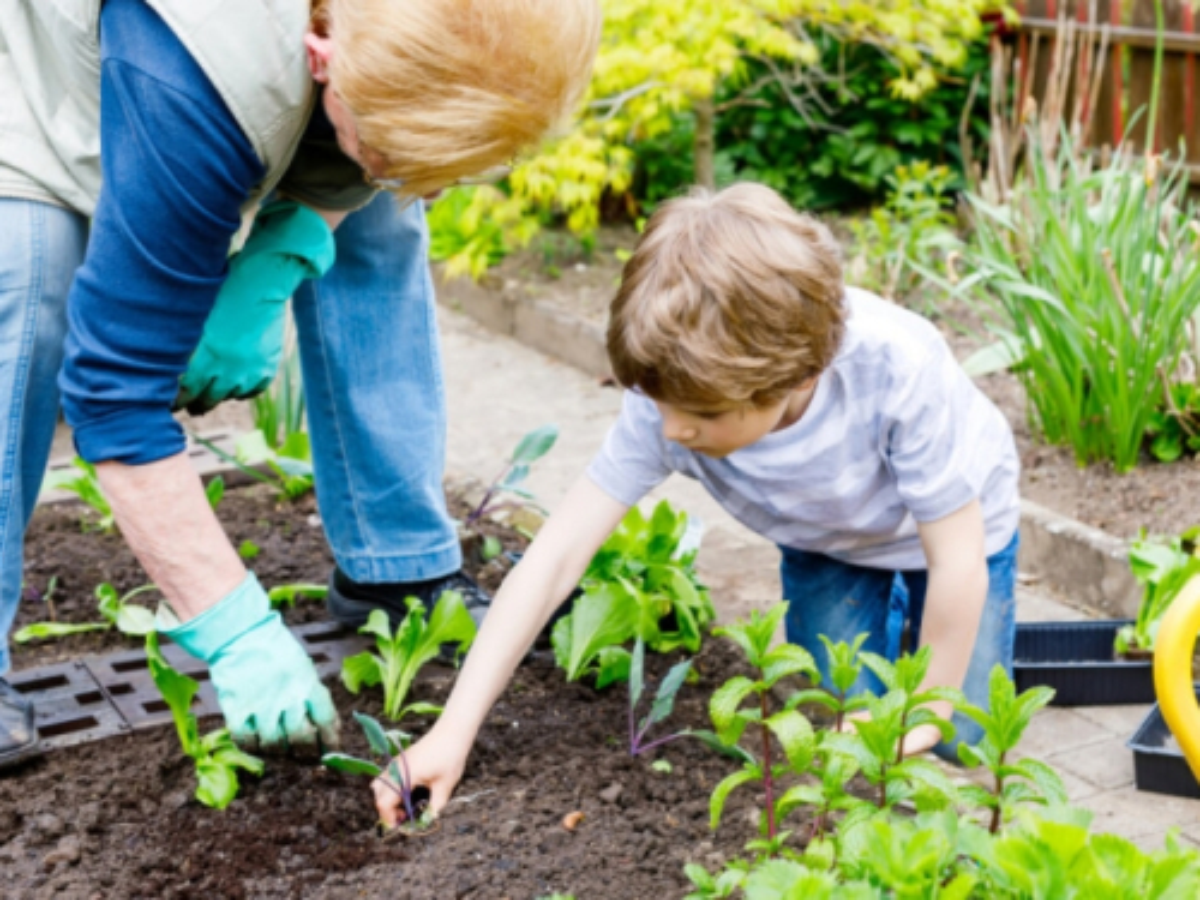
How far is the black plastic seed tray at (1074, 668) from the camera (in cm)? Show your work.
Edges: (1012, 669), (1152, 665)
Real size ≈ 24.4 cm
Size in pixels = sqrt((1152 - 1012)^2 + (669 - 665)^2) = 140 px
Focal length ≈ 1530 px
Depth = focal length * real size / size in pixels = 1530 * 24.4 / 140 = 266.7 cm
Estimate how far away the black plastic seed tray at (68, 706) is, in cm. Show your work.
Edges: (7, 676), (129, 729)
Real size ≈ 22.0 cm
Size in pixels = sqrt((129 - 7)^2 + (729 - 676)^2) = 133 px
Depth = focal length * real size / size in pixels = 1530 * 22.0 / 133 = 253.1 cm
